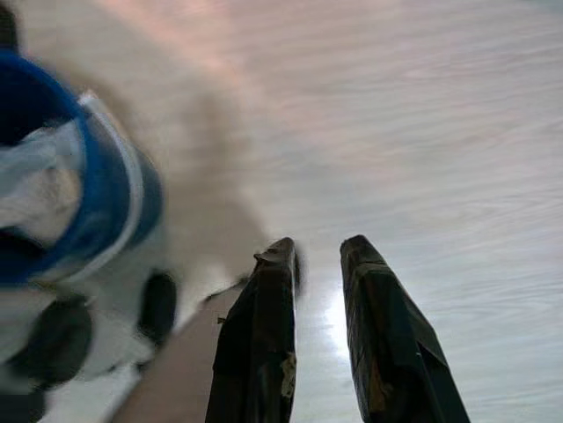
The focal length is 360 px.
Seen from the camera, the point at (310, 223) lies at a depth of 64cm.
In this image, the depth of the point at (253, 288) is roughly 8cm.
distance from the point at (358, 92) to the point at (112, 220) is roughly 47cm
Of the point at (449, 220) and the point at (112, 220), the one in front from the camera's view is the point at (112, 220).
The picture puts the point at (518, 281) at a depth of 62cm.
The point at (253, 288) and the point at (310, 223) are 57cm apart.
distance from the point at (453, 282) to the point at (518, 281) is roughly 11cm
